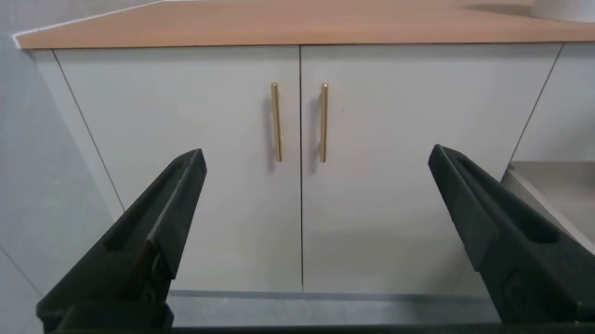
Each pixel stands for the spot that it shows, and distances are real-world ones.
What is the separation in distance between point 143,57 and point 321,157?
341mm

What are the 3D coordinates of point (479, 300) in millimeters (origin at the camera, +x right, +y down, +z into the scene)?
(539, 388, 891)

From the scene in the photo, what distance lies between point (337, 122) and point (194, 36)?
0.897 feet

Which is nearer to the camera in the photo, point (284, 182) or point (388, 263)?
point (284, 182)

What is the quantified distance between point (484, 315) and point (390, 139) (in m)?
0.669

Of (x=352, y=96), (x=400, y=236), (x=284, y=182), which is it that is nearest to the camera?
(x=352, y=96)

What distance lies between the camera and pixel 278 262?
77.4 cm

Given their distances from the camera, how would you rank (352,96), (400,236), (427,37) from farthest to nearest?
(400,236) > (352,96) > (427,37)

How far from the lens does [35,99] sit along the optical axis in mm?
500

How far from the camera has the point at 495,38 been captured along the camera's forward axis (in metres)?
0.456

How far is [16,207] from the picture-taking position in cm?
47.4

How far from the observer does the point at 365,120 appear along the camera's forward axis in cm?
54.3

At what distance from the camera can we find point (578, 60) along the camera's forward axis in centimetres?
48.2

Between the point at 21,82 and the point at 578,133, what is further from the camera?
the point at 578,133

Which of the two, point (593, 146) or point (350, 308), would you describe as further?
point (350, 308)

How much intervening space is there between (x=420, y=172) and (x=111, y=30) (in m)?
0.625

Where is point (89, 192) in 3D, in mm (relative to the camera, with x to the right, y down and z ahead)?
(-438, 46, 624)

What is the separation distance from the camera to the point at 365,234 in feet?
2.332

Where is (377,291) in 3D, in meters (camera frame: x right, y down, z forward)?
(0.222, 0.340, 0.842)

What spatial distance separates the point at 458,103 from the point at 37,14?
740mm

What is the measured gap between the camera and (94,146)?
58.5 centimetres

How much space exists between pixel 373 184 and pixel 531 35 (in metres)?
0.352

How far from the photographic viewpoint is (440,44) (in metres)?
0.466
